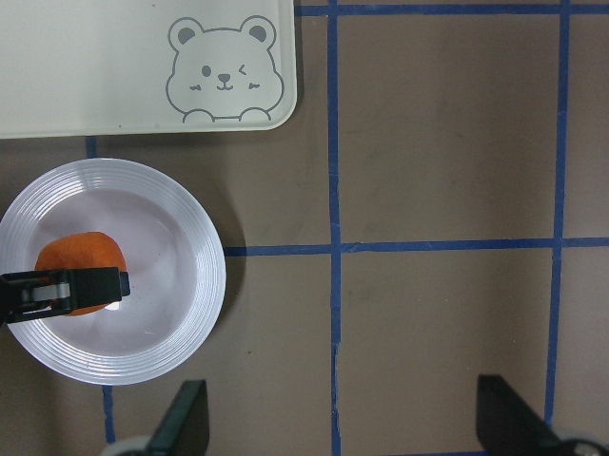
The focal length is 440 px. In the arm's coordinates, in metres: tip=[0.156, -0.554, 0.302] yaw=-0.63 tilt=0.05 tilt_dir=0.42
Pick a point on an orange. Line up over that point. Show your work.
Orange: at (81, 251)
Where the gripper would land: (312, 269)
Gap right in the picture ≈ -0.203 m
Gap up in the picture ≈ 0.031 m
Picture right, in the arm's axes = (cos(yaw), sin(yaw)) = (cos(-0.63), sin(-0.63)) = (0.808, -0.589)
Picture up, in the arm's axes = (-sin(yaw), cos(yaw)) = (0.589, 0.808)
Move = gap right × picture right + gap up × picture up = -0.203 × (0.808, -0.589) + 0.031 × (0.589, 0.808) = (-0.146, 0.145) m
New position = tip + move = (0.156, -0.554) + (-0.146, 0.145) = (0.010, -0.409) m
Distance to move = √((-0.146)² + 0.145²) = 0.206 m
Lined up before the move (within 0.02 m)? 0.206 ≥ 0.02, so no
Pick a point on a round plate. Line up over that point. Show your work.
Round plate: at (127, 342)
Where the gripper would land: (312, 269)
Gap right in the picture ≈ -0.187 m
Gap up in the picture ≈ -0.067 m
Picture right, in the arm's axes = (cos(yaw), sin(yaw)) = (cos(-0.63), sin(-0.63)) = (0.808, -0.589)
Picture up, in the arm's axes = (-sin(yaw), cos(yaw)) = (0.589, 0.808)
Move = gap right × picture right + gap up × picture up = -0.187 × (0.808, -0.589) + (-0.067) × (0.589, 0.808) = (-0.191, 0.056) m
New position = tip + move = (0.156, -0.554) + (-0.191, 0.056) = (-0.035, -0.498) m
Distance to move = √((-0.191)² + 0.056²) = 0.199 m
Lined up before the move (within 0.02 m)? 0.199 ≥ 0.02, so no
